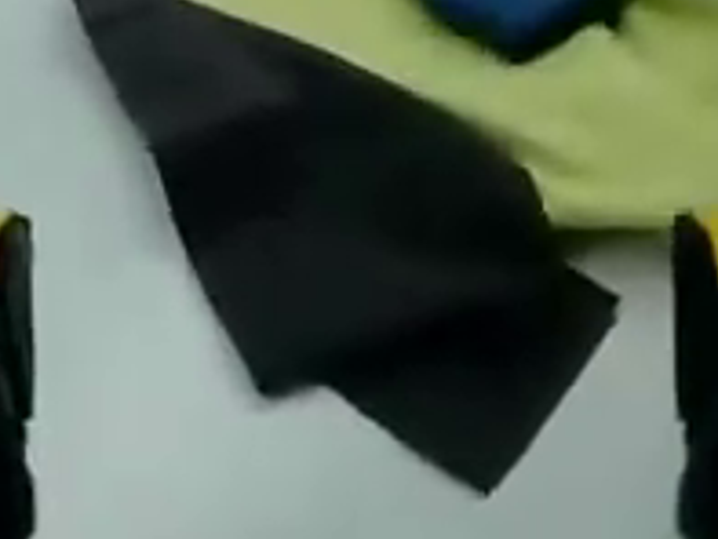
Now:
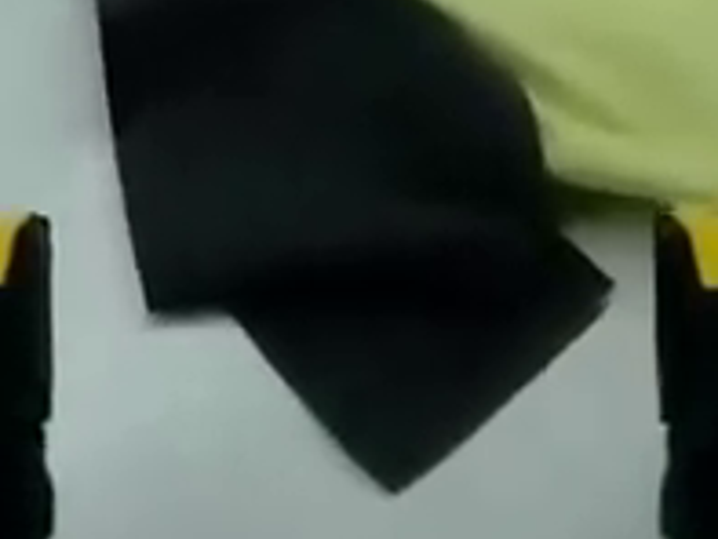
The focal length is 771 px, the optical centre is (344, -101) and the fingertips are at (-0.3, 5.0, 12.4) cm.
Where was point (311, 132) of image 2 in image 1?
[351, 223]
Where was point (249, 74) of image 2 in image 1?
[287, 183]
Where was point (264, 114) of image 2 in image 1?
[308, 215]
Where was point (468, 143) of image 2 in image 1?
[477, 212]
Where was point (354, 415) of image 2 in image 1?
[436, 435]
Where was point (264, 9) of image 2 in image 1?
[281, 123]
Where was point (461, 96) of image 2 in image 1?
[462, 172]
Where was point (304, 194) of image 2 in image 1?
[359, 275]
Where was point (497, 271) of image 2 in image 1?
[521, 310]
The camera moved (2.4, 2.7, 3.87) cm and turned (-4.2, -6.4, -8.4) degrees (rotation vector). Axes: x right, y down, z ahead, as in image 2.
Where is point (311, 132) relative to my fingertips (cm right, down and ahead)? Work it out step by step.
Same point in image 1: (351, 223)
Lens distortion: noticeable, but triangulation still works here
With the camera's turn undone = (351, 223) rotated by (4.2, 6.4, 8.4) degrees = (394, 163)
Disparity in x = 394 - 311 = 83 px
Pixels from centre = 394 - 344 = 50 px
Depth = (focal length * move right - pixels from centre * move ahead) / disparity = (771 * 2.4 - 50 * 3.87) / 83 = (1850.4 - 193.5) / 83 = 1656.9 / 83 = 20.0 cm
Right of the camera ≈ -0.9 cm
Down from the camera ≈ 6.3 cm
From the fingertips = (right, down, depth) - fingertips = (-0.9, 6.3, 20.0) - (-0.3, 5.0, 12.4) = (-0.6, 1.3, 7.6) cm
Would the fingertips close on that exact spot? no
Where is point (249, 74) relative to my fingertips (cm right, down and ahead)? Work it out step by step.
Same point in image 1: (287, 183)
Lens distortion: noticeable, but triangulation still works here
With the camera's turn undone = (287, 183) rotated by (4.2, 6.4, 8.4) degrees = (338, 115)
Disparity in x = 338 - 249 = 89 px
Pixels from centre = 338 - 344 = -6 px
Depth = (focal length * move right - pixels from centre * move ahead) / disparity = (771 * 2.4 - (-6) * 3.87) / 89 = (1850.4 - (-23.22)) / 89 = 1873.62 / 89 = 21.1 cm
Right of the camera ≈ -2.7 cm
Down from the camera ≈ 4.9 cm
From the fingertips = (right, down, depth) - fingertips = (-2.7, 4.9, 21.1) - (-0.3, 5.0, 12.4) = (-2.4, -0.1, 8.7) cm
Would the fingertips close on that exact spot? no
